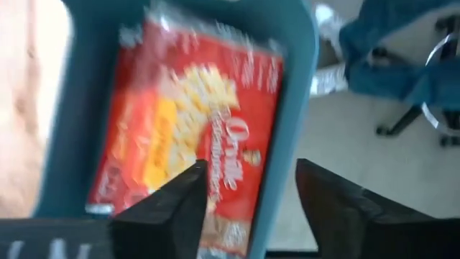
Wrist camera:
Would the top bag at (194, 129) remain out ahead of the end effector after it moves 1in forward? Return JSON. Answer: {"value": true}
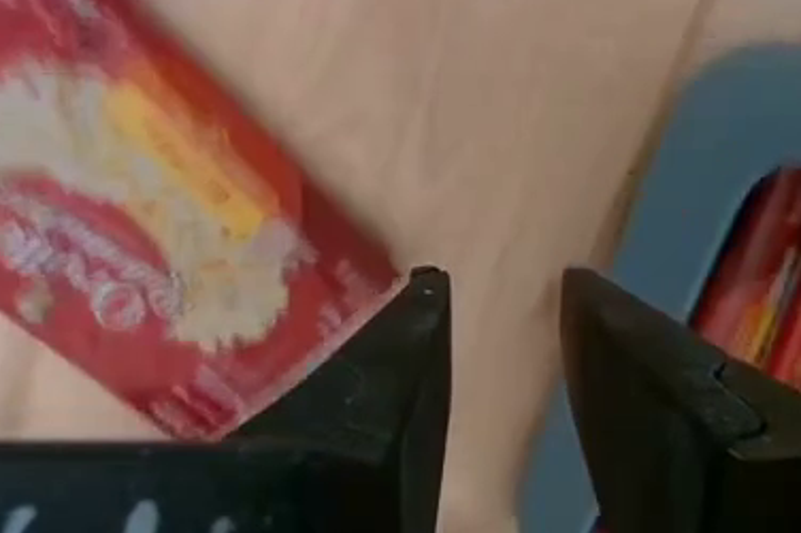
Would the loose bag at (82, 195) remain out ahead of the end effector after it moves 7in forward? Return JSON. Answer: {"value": false}
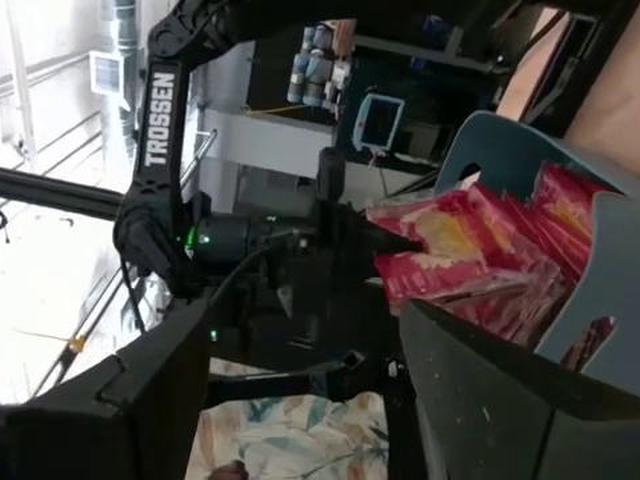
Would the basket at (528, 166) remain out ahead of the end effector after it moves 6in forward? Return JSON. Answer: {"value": true}
